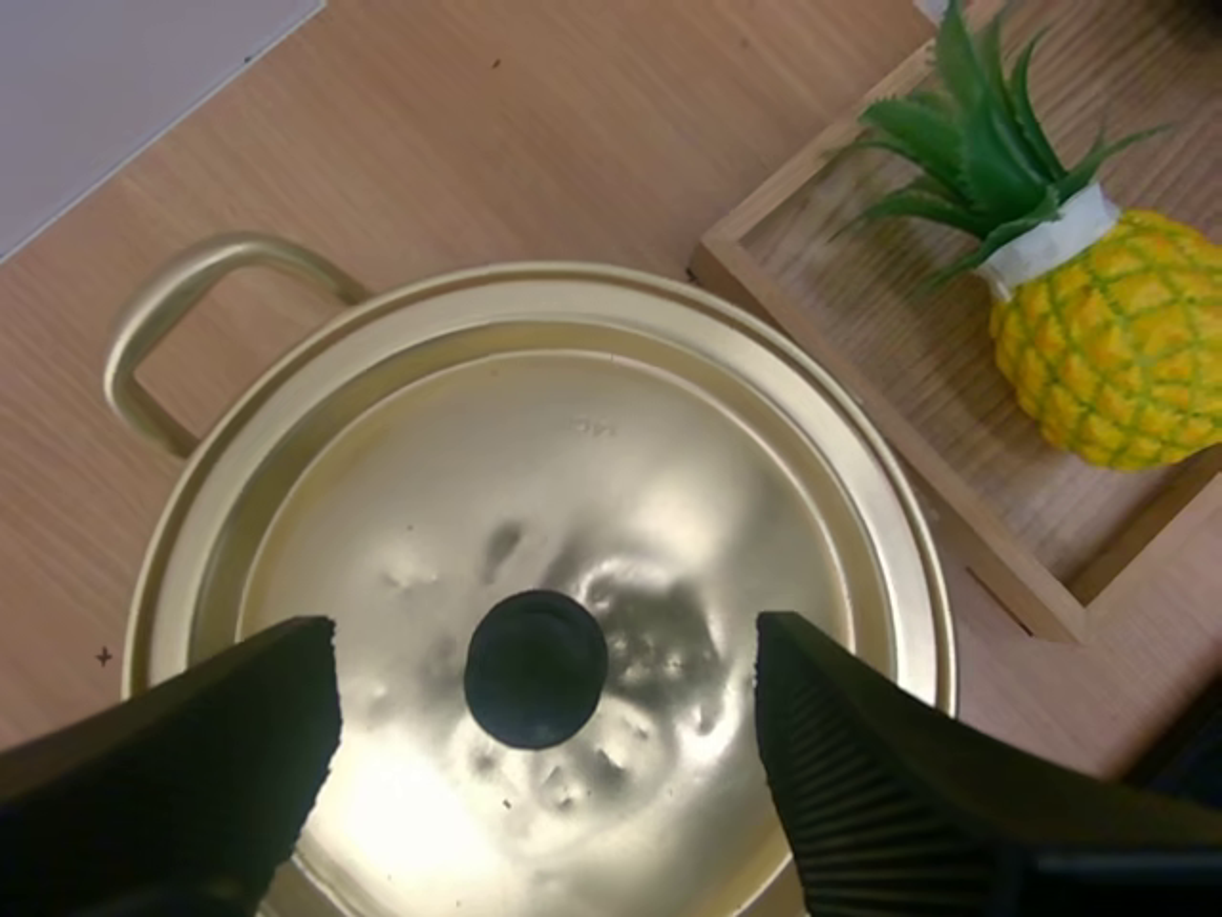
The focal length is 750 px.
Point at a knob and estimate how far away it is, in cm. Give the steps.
Position in the image: (537, 667)
Opposite edges: (536, 591), (536, 749)
Size in the image = 749 - 591 = 158 px
Real size ~ 3.0 cm
Depth = focal length * real size / size in the image = 750 * 3.0 / 158 = 14.2 cm
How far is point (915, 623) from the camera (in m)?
0.159
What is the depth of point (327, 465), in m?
0.163
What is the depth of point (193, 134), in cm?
24.0
